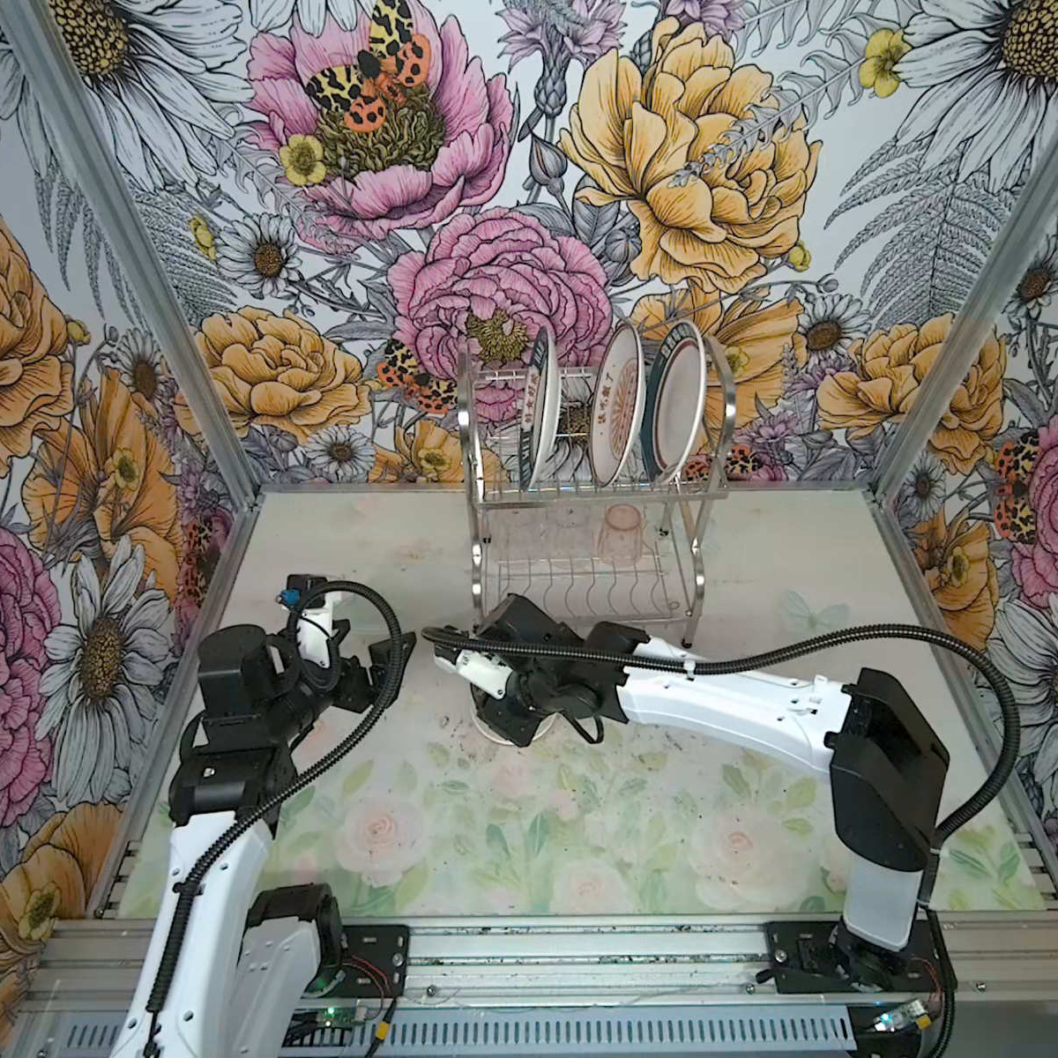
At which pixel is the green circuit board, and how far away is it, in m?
(334, 1017), 0.715 m
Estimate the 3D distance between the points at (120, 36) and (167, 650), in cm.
78.9
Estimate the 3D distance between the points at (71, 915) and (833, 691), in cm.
89.9
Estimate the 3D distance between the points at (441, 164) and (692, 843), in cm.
92.5
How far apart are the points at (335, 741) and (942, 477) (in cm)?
105.3
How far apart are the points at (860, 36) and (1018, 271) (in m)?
0.400
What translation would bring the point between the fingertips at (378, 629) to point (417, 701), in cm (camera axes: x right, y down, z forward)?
0.9, 12.7, 19.3
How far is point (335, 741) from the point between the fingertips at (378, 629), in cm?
24.4
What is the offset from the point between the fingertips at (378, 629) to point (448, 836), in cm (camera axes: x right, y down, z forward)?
7.1, 26.8, 6.8
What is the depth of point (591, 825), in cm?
85.2
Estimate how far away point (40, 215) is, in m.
0.770
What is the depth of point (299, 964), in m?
0.611
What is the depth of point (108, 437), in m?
0.890
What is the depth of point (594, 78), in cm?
79.9
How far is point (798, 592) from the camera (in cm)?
109.8
